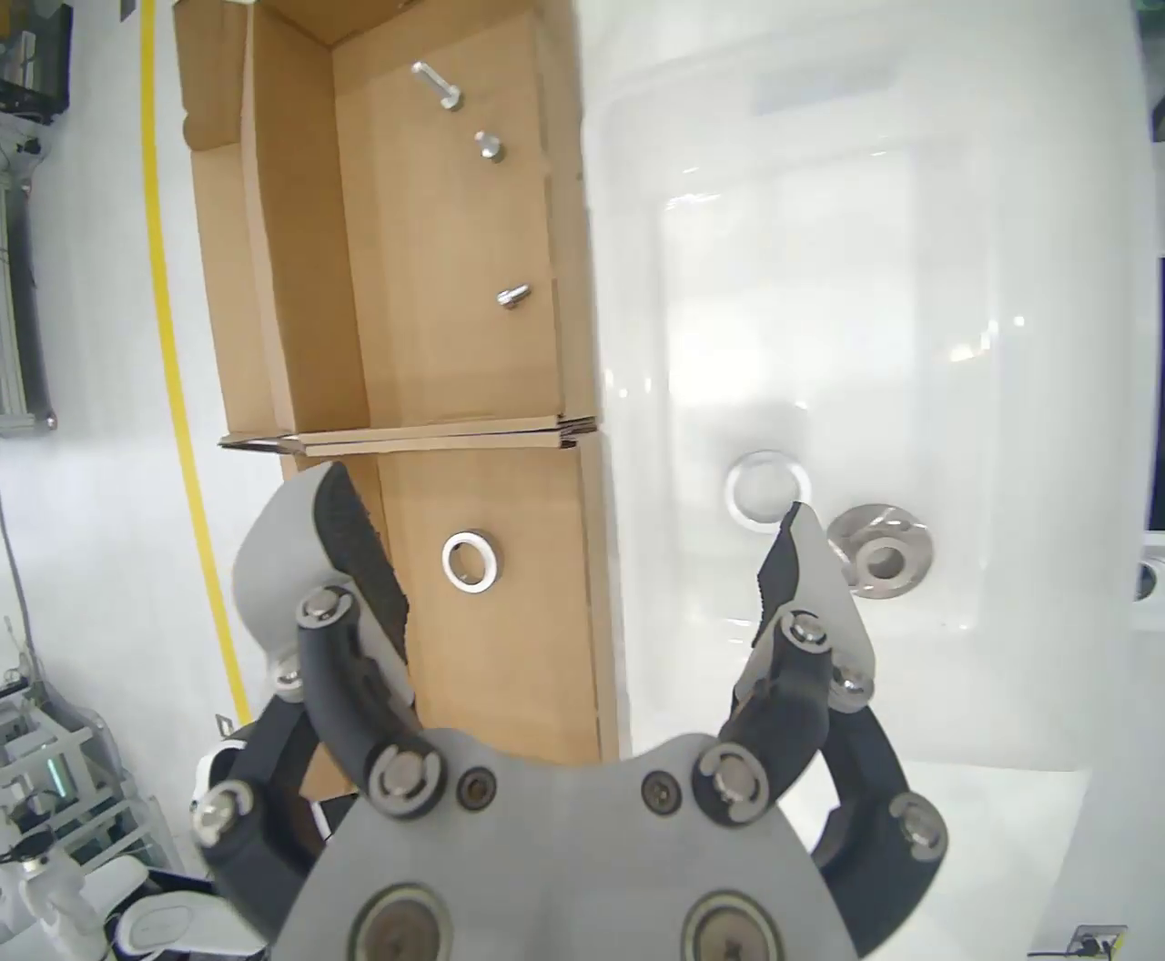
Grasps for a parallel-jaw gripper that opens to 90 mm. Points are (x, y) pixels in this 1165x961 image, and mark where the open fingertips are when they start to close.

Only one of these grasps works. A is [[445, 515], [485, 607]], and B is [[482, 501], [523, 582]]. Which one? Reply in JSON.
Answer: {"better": "A", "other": "slips"}

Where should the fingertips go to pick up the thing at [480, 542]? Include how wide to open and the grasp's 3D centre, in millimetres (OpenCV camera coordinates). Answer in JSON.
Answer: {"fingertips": [[452, 521], [497, 597]], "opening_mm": 71, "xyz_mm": [-75, 59, 352]}

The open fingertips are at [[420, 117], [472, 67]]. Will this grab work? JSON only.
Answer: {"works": true}

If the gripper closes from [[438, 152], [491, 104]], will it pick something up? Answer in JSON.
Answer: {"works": false, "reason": "misses"}

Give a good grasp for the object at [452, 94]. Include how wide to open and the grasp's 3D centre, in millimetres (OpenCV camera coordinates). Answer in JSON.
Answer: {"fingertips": [[432, 112], [460, 71]], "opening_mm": 31, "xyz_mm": [-84, -270, 283]}

